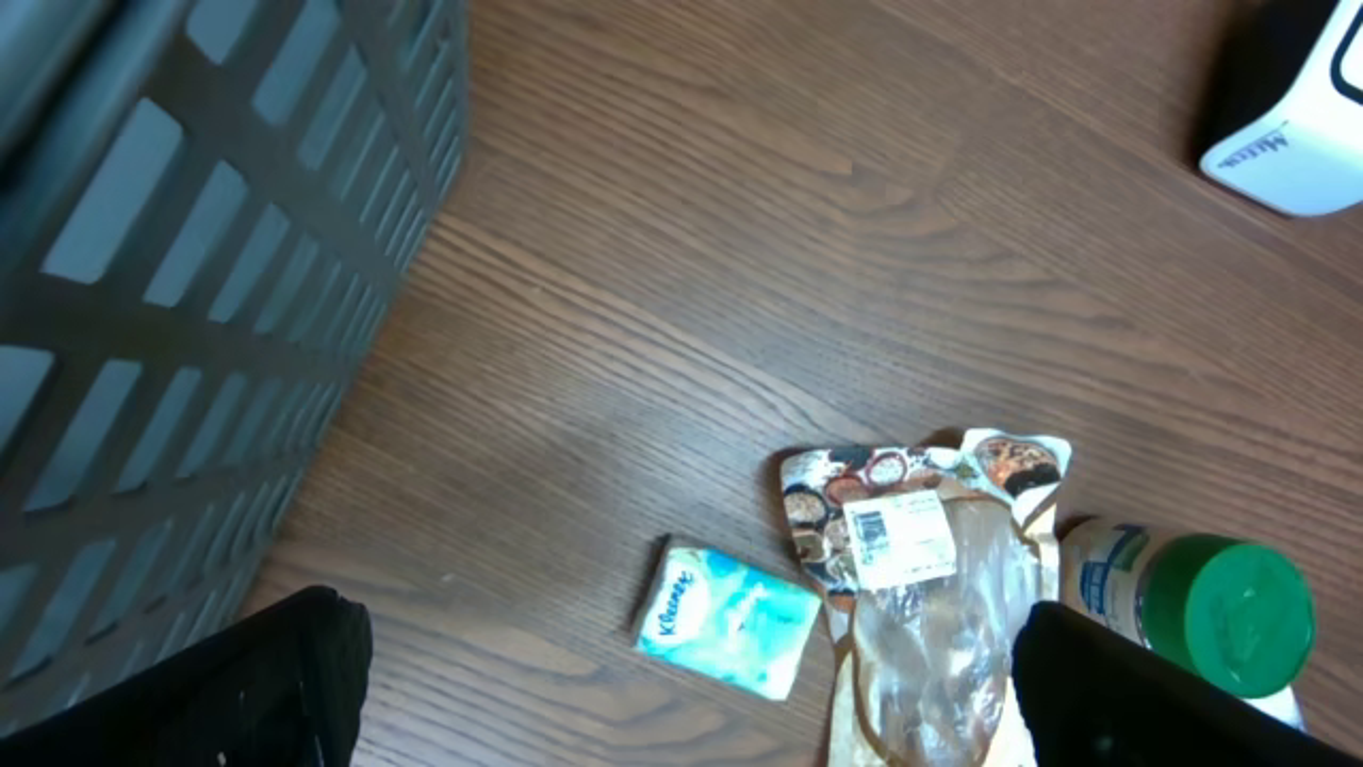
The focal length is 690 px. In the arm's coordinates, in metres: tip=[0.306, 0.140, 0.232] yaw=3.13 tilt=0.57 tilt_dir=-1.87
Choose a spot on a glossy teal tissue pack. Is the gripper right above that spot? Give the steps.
Glossy teal tissue pack: at (727, 618)
Where the gripper would land: (590, 497)
Error right in the picture ≈ 0.060 m
Error up in the picture ≈ -0.051 m
Picture right, in the arm's axes = (cos(yaw), sin(yaw)) = (cos(3.13), sin(3.13)) = (-1.000, 0.012)
Picture up, in the arm's axes = (-sin(yaw), cos(yaw)) = (-0.012, -1.000)
Move = error right × picture right + error up × picture up = 0.060 × (-1.000, 0.012) + (-0.051) × (-0.012, -1.000) = (-0.059, 0.052) m
Goal = tip + move = (0.306, 0.140) + (-0.059, 0.052) = (0.247, 0.192) m
Length of the move = √((-0.059)² + 0.052²) = 0.079 m
Lined up (within 0.02 m)? 0.079 ≥ 0.02, so no
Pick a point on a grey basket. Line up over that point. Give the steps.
Grey basket: at (154, 201)
Where the gripper would land: (590, 497)
Error right in the picture ≈ -0.080 m
Error up in the picture ≈ 0.063 m
Picture right, in the arm's axes = (cos(yaw), sin(yaw)) = (cos(3.13), sin(3.13)) = (-1.000, 0.012)
Picture up, in the arm's axes = (-sin(yaw), cos(yaw)) = (-0.012, -1.000)
Move = error right × picture right + error up × picture up = -0.080 × (-1.000, 0.012) + 0.063 × (-0.012, -1.000) = (0.079, -0.064) m
Goal = tip + move = (0.306, 0.140) + (0.079, -0.064) = (0.385, 0.076) m
Length of the move = √(0.079² + (-0.064)²) = 0.102 m
Lined up to begin with (within 0.02 m)? 0.102 ≥ 0.02, so no
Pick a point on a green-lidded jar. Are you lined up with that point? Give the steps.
Green-lidded jar: at (1200, 595)
Where the gripper would land: (590, 497)
Error right in the picture ≈ 0.251 m
Error up in the picture ≈ -0.036 m
Picture right, in the arm's axes = (cos(yaw), sin(yaw)) = (cos(3.13), sin(3.13)) = (-1.000, 0.012)
Picture up, in the arm's axes = (-sin(yaw), cos(yaw)) = (-0.012, -1.000)
Move = error right × picture right + error up × picture up = 0.251 × (-1.000, 0.012) + (-0.036) × (-0.012, -1.000) = (-0.251, 0.039) m
Goal = tip + move = (0.306, 0.140) + (-0.251, 0.039) = (0.055, 0.179) m
Length of the move = √((-0.251)² + 0.039²) = 0.254 m
Lined up (within 0.02 m)? 0.254 ≥ 0.02, so no
